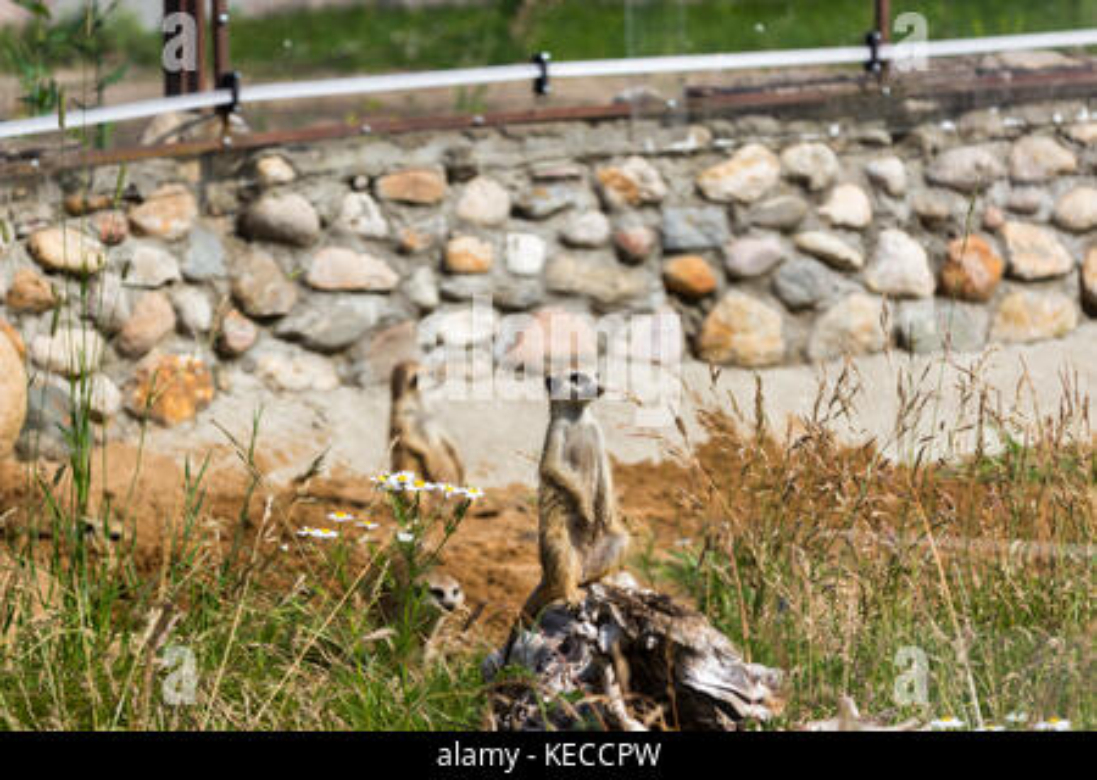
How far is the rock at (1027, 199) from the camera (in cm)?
1643.7
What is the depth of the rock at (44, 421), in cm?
1314.1
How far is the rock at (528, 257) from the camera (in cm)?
1496.9
